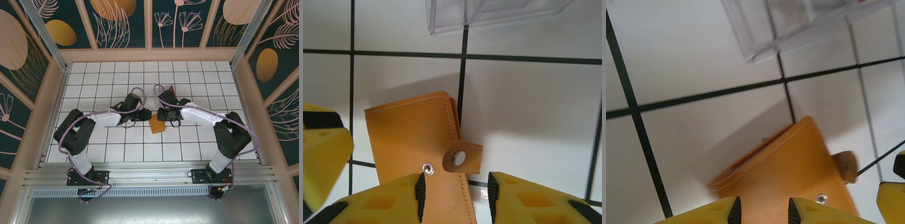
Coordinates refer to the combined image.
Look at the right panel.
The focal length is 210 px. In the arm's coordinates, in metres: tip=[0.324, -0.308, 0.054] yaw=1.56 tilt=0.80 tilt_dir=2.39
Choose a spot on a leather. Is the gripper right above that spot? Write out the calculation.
Leather: pixel (762, 222)
Where the gripper would land: (737, 196)
Gap right in the picture ≈ 0.018 m
Gap up in the picture ≈ -0.017 m
Picture right, in the arm's axes = (cos(yaw), sin(yaw)) = (cos(1.56), sin(1.56)) = (0.011, 1.000)
Picture up, in the arm's axes = (-sin(yaw), cos(yaw)) = (-1.000, 0.011)
Move = gap right * picture right + gap up * picture up = 0.018 * (0.011, 1.000) + (-0.017) * (-1.000, 0.011) = (0.017, 0.018) m
New position = tip + move = (0.324, -0.308) + (0.017, 0.018) = (0.341, -0.290) m
Length of the move = sqrt(0.017^2 + 0.018^2) = 0.025 m
Lined up (within 0.02 m)? 0.025 >= 0.02, so no
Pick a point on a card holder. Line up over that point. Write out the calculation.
Card holder: pixel (789, 177)
Where the gripper would land: (737, 196)
Gap right in the picture ≈ 0.034 m
Gap up in the picture ≈ 0.008 m
Picture right, in the arm's axes = (cos(yaw), sin(yaw)) = (cos(1.56), sin(1.56)) = (0.011, 1.000)
Picture up, in the arm's axes = (-sin(yaw), cos(yaw)) = (-1.000, 0.011)
Move = gap right * picture right + gap up * picture up = 0.034 * (0.011, 1.000) + 0.008 * (-1.000, 0.011) = (-0.008, 0.034) m
New position = tip + move = (0.324, -0.308) + (-0.008, 0.034) = (0.316, -0.274) m
Length of the move = sqrt((-0.008)^2 + 0.034^2) = 0.035 m
Lined up already (within 0.02 m)? 0.035 >= 0.02, so no
